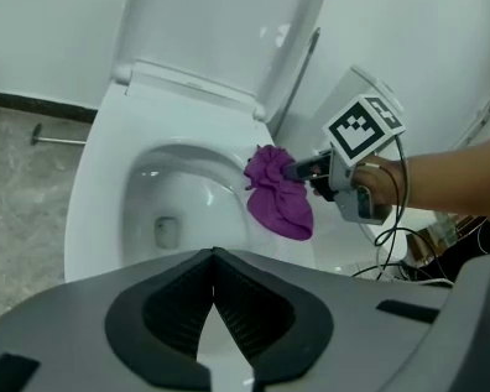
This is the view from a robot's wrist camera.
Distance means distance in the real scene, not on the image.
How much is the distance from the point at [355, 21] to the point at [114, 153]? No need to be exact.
1080 mm
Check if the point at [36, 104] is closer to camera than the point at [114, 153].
no
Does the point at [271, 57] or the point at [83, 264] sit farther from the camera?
the point at [271, 57]
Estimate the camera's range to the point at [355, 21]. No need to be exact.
592 mm
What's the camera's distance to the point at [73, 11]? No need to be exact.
279 mm
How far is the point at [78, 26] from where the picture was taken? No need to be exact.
331 mm
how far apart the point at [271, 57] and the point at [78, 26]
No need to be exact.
718 mm
